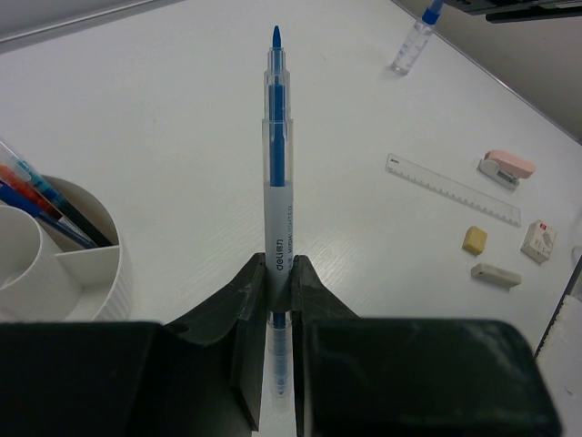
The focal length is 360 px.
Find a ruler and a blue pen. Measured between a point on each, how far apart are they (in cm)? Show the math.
Ruler: at (401, 167), depth ~ 49.6 cm
Blue pen: at (277, 123), depth ~ 11.2 cm
Offset across the image ~ 16.2 cm
Depth offset = 49.6 - 11.2 = 38.4 cm
Straight-line distance = sqrt(offset across the image**2 + depth offset**2) = sqrt(16.2**2 + 38.4**2) = 41.7 cm
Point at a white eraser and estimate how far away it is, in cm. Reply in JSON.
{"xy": [540, 237], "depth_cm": 47.2}
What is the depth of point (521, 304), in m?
0.430
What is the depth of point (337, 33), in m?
0.622
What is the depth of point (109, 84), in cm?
45.1
